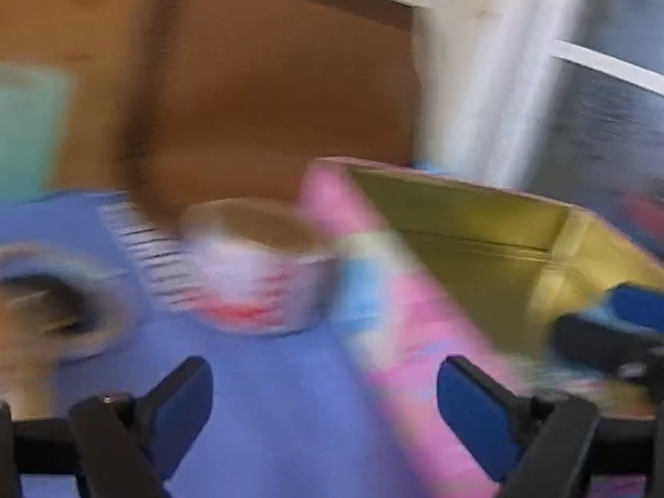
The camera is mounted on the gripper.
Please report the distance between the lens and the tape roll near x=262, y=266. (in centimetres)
31.5 cm
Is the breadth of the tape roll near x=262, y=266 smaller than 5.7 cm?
No
